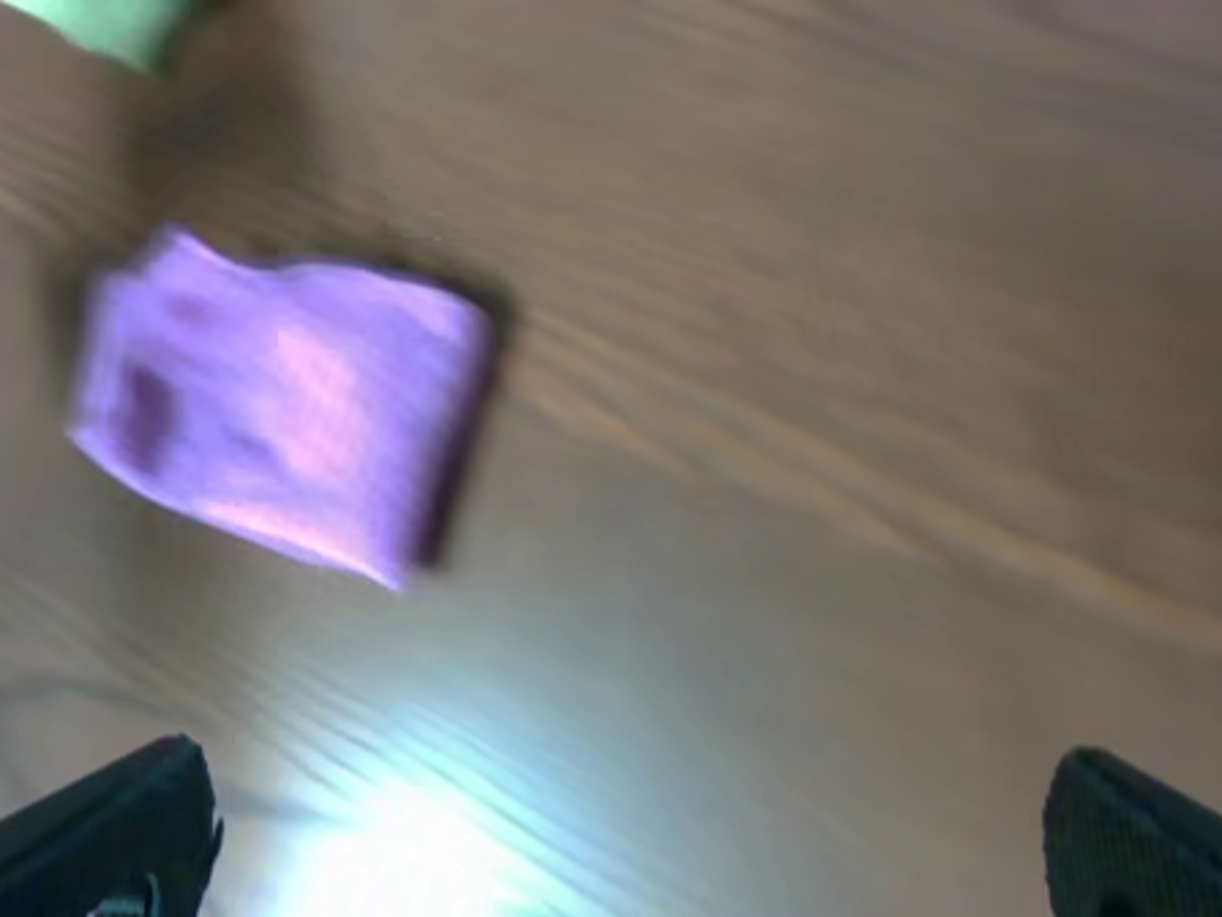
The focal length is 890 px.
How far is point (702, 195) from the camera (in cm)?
39.0
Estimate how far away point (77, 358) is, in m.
0.44
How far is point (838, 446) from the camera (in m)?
0.35
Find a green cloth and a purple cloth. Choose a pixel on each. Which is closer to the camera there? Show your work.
Green cloth: at (126, 39), depth ~ 45.5 cm
Purple cloth: at (279, 380), depth ~ 35.9 cm
Comparison: 35.9 < 45.5
Answer: purple cloth
